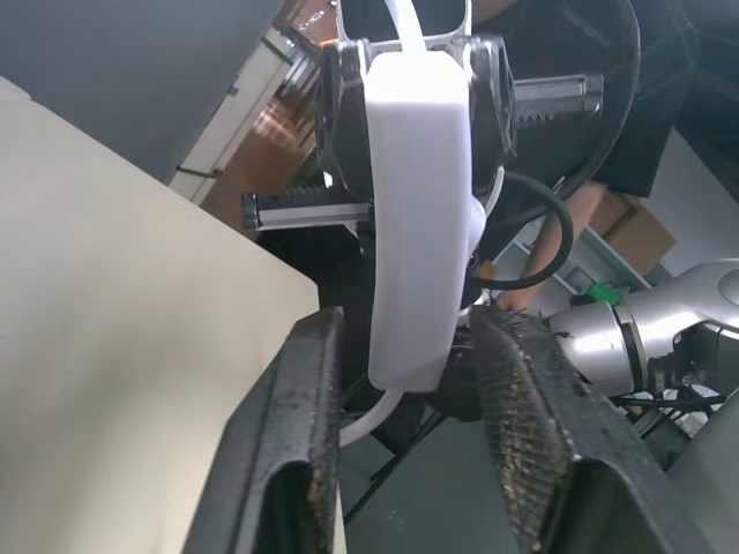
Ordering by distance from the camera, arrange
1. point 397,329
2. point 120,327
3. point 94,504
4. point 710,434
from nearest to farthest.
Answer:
point 397,329 < point 94,504 < point 710,434 < point 120,327

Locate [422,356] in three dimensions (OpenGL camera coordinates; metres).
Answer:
(0.011, -0.015, -0.093)

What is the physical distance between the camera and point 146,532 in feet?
0.690

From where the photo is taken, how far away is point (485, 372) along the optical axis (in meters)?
0.085

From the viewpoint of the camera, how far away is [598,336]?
273 mm

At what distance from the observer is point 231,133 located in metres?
1.087

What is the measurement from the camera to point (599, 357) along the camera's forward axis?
0.269 meters

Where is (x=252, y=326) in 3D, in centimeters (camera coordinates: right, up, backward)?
(-11.0, -4.3, -42.8)

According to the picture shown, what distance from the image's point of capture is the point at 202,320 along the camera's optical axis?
1.250 feet

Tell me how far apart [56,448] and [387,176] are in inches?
8.97

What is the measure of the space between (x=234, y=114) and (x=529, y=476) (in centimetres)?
113.0

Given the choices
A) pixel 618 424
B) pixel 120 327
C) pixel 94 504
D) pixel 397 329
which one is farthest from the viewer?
pixel 120 327

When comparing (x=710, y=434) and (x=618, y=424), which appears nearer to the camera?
(x=618, y=424)

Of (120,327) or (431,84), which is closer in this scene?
(431,84)

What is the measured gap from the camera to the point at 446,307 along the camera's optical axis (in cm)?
8.6

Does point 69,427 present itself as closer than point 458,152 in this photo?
No

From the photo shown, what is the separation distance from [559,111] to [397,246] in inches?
3.40

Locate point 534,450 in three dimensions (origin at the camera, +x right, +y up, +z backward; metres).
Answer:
(0.023, -0.024, -0.064)

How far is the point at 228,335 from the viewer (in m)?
0.389

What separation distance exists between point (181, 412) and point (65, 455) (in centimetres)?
7.5

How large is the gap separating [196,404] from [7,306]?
123mm

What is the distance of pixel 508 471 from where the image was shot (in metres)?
0.073

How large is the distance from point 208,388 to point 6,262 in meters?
0.152
